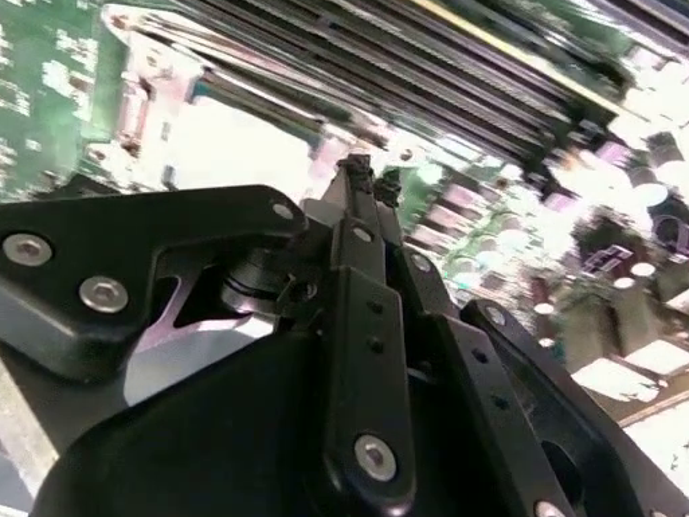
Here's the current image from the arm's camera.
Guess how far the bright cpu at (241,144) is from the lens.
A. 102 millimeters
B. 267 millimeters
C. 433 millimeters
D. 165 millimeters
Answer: D.
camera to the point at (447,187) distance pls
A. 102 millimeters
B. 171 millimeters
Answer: B.
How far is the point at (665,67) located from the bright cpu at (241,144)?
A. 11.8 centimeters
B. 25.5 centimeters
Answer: A.
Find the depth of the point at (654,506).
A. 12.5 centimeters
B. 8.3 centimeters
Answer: B.
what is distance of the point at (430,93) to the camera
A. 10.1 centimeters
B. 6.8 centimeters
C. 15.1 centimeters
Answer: C.
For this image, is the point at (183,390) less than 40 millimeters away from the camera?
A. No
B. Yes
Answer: A.
